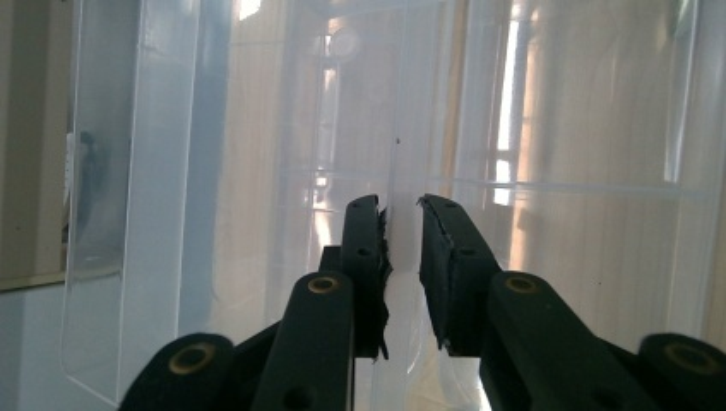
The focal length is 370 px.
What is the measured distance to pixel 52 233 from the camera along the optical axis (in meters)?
1.069

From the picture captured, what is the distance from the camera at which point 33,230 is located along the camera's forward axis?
103.2cm

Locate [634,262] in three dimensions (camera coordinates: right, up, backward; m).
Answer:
(0.167, -0.036, -0.228)

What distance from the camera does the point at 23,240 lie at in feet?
3.325

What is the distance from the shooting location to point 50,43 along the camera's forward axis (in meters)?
1.045

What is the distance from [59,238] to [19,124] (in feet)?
1.090

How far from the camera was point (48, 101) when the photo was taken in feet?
3.439

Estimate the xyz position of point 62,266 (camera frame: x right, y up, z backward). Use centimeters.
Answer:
(-89.9, -18.3, -109.9)

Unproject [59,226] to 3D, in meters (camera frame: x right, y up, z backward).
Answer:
(-0.897, -0.065, -1.085)

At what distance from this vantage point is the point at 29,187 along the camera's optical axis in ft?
3.342

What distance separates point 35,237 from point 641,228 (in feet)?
4.470

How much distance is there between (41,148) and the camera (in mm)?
1037

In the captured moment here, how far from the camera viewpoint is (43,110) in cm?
103.9

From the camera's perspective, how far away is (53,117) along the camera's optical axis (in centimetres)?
106.0

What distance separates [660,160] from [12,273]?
4.541 feet

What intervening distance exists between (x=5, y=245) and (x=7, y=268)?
0.060 m
